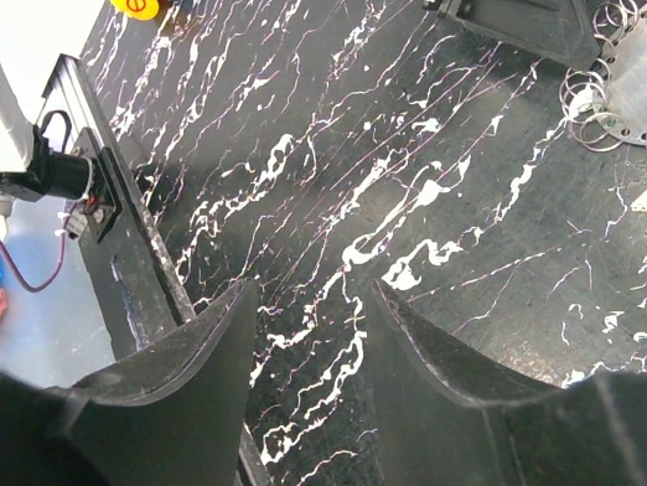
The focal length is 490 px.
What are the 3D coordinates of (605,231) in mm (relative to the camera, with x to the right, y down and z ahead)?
(152, -6, 262)

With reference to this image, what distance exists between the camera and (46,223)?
79.9 cm

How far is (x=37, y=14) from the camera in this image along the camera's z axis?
770mm

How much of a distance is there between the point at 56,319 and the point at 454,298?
63.7cm

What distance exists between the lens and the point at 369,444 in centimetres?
34.1

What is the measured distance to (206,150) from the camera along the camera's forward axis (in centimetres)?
51.5

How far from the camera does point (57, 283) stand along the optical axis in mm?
734

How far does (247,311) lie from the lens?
0.128 meters

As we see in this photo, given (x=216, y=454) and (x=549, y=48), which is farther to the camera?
(x=549, y=48)

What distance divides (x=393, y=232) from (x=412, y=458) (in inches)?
10.68

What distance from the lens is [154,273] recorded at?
22.12 inches

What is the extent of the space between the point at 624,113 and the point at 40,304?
2.691ft

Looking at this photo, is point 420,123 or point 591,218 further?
point 420,123

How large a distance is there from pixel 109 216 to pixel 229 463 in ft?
1.956

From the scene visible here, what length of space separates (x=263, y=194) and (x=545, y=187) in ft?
0.811

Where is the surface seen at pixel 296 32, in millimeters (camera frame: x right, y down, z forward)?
(-25, -195, 444)

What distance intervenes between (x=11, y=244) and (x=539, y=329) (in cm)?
95.1

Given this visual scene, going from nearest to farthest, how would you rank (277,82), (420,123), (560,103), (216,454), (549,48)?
(216,454) → (549,48) → (560,103) → (420,123) → (277,82)

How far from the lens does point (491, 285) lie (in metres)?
0.299

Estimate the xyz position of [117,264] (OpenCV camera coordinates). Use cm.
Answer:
(-26.5, 2.8, 61.8)

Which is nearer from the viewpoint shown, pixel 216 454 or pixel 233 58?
pixel 216 454

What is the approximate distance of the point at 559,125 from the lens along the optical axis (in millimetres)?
283

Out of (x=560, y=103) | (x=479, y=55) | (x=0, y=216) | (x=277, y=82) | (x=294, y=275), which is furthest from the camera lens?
(x=0, y=216)
